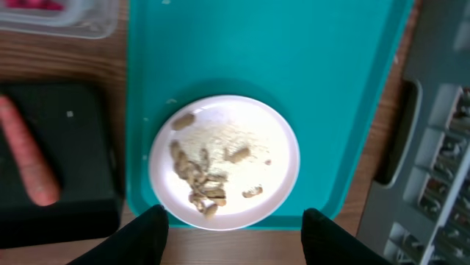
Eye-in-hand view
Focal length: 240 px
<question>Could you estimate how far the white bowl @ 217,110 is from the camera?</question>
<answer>11.3in</answer>
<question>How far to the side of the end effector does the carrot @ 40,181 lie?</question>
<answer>Left 8.5in</answer>
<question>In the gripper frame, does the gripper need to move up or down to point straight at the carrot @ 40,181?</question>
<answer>Down</answer>
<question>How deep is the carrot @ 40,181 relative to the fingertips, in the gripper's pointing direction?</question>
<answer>5.5in</answer>
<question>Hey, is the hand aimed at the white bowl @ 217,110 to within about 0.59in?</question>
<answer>No</answer>
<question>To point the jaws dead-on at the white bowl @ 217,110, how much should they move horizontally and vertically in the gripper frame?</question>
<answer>Left 0.8in, down 1.2in</answer>
